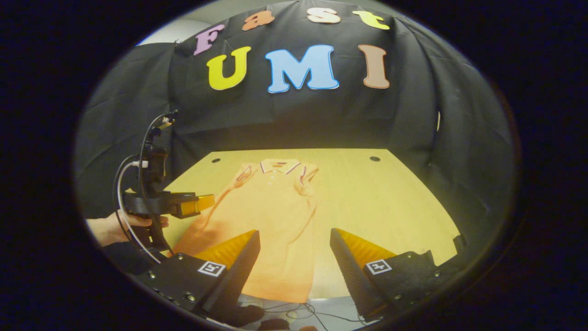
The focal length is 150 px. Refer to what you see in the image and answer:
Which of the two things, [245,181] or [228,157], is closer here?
[245,181]

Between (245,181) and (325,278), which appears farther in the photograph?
(245,181)

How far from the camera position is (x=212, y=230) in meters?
0.308

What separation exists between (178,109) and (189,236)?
3.152ft

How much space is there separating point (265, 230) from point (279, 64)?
0.788 m

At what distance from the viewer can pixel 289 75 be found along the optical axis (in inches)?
22.56

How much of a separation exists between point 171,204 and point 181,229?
21.8 centimetres

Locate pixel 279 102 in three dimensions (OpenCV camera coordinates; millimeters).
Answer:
(-76, -382, 659)

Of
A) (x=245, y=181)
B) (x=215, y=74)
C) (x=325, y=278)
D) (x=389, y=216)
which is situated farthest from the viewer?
(x=215, y=74)

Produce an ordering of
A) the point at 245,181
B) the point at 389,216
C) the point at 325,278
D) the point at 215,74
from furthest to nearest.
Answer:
the point at 215,74
the point at 245,181
the point at 389,216
the point at 325,278

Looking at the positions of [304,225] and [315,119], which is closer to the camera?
[304,225]

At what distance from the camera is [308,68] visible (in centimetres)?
53.6

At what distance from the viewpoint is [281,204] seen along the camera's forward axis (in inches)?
16.04

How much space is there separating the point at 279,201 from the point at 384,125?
2.245ft

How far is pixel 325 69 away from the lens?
524 mm

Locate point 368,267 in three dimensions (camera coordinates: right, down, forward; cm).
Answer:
(4.6, 6.8, 6.2)

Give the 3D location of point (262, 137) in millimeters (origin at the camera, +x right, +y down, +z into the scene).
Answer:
(-176, -206, 786)

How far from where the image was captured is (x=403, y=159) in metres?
0.665

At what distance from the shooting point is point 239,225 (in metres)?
0.334

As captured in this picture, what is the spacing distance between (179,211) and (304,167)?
453mm

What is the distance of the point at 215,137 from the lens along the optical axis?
810 millimetres

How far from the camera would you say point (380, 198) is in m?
0.387

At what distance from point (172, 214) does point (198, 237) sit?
0.155 metres
